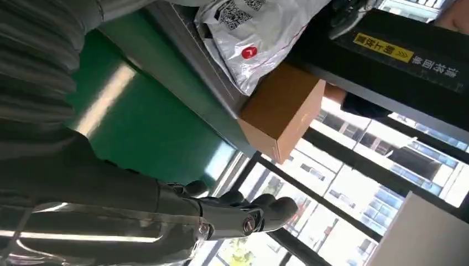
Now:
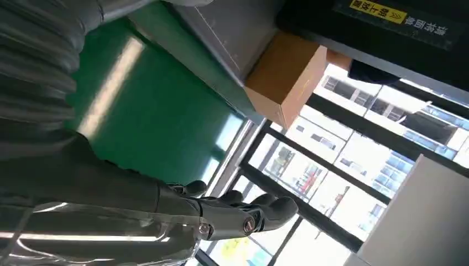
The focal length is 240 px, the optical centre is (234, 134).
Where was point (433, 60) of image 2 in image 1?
[444, 102]
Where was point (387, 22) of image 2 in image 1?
[394, 60]
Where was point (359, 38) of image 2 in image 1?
[364, 75]
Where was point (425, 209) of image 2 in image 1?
[415, 248]
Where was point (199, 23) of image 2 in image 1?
[192, 47]
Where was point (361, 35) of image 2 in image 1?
[366, 72]
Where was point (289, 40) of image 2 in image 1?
[288, 71]
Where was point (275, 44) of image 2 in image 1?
[273, 74]
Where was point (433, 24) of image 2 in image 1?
[442, 65]
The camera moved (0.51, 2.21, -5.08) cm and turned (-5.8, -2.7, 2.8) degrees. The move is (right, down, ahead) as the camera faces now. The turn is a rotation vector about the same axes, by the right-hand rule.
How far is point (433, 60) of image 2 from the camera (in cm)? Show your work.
Match in image 1: (444, 102)
Lens distortion: small
Without the rotation = (444, 102) rotated by (5.8, 2.7, -2.8) degrees = (467, 64)
Disparity in x = 467 - 433 = 34 px
Pixels from centre = 467 - 234 = 233 px
Depth = (focal length · move right - pixels from centre · move ahead) / disparity = (240 · 0.51 - 233 · (-5.08)) / 34 = (122.4 - (-1183.64)) / 34 = 1306.04 / 34 = 38.4 cm
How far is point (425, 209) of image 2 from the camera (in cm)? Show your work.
Match in image 1: (415, 248)
Lens distortion: small
Without the rotation = (415, 248) rotated by (5.8, 2.7, -2.8) degrees = (430, 214)
Disparity in x = 430 - 425 = 5 px, too small to triangulate
Depth ≈ 189.0 cm
